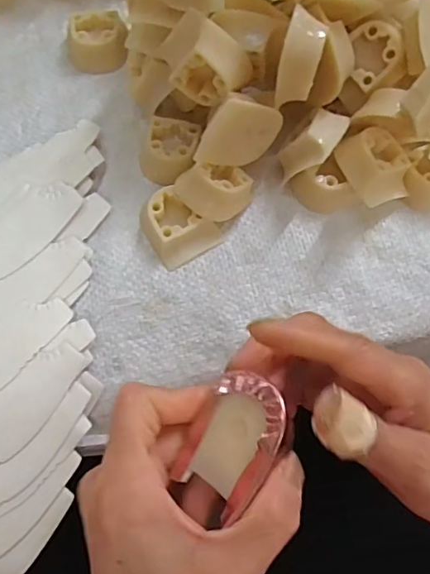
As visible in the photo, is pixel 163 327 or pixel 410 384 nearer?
pixel 410 384

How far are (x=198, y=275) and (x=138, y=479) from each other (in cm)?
13.5

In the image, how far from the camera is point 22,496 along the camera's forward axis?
24.6 centimetres

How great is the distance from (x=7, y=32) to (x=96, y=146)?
11.2 centimetres

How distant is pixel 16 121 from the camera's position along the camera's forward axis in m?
0.318

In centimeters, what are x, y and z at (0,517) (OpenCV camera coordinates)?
(-10.6, 11.4, 24.4)

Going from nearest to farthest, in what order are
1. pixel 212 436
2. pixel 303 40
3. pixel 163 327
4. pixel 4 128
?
pixel 212 436 → pixel 303 40 → pixel 163 327 → pixel 4 128

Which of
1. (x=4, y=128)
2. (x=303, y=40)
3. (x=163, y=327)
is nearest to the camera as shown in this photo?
(x=303, y=40)

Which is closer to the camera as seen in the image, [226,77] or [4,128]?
[226,77]

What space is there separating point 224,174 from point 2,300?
0.469ft

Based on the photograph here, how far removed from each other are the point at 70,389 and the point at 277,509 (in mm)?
129

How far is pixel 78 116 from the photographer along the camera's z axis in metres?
0.319

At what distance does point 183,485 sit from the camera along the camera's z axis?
209 millimetres

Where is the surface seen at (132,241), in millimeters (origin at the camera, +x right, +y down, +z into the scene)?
(-48, -27, 297)

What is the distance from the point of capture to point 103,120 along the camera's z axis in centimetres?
31.8

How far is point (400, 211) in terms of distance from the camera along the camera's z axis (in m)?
0.311

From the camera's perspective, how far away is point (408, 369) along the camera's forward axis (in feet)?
0.692

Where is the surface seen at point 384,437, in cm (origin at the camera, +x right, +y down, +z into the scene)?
(6.7, 6.0, 20.5)

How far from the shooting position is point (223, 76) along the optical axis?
26.2 cm

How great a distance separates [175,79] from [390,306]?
0.171m

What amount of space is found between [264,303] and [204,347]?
0.042m

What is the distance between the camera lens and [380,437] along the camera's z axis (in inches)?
8.08

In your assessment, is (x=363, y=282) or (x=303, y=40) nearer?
(x=303, y=40)
